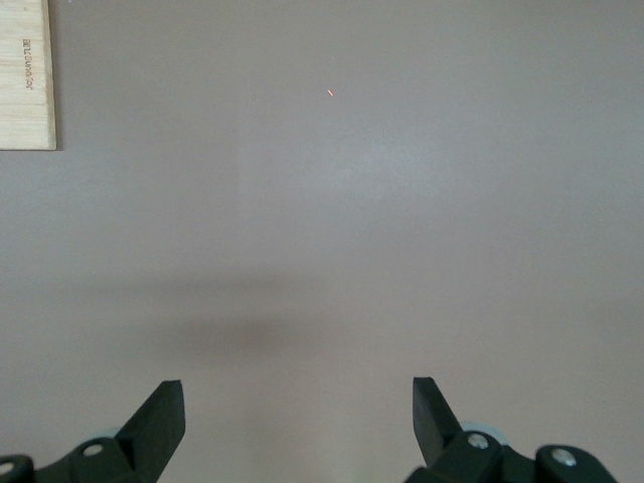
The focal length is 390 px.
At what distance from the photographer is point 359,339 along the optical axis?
2.050 feet

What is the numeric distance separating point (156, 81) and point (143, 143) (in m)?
0.095

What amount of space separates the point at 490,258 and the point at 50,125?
0.702 m

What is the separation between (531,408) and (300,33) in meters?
0.705

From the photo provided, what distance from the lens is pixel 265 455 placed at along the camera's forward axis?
637 millimetres

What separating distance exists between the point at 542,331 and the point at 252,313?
1.552ft

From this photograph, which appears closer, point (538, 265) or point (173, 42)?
point (173, 42)

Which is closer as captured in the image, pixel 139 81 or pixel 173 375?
pixel 139 81

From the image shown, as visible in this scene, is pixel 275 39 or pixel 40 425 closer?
pixel 275 39

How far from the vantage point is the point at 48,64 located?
568mm

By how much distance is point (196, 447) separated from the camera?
632 mm

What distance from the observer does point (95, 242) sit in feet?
1.968

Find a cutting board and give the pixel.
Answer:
(25, 74)

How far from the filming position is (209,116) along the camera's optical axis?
588mm

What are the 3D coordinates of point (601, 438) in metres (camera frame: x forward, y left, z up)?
(0.650, -0.466, -0.329)

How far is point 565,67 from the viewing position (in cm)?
59.5

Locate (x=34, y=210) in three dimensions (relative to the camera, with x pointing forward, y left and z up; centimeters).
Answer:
(59.3, 44.6, 5.0)

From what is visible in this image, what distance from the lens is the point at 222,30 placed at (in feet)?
1.894
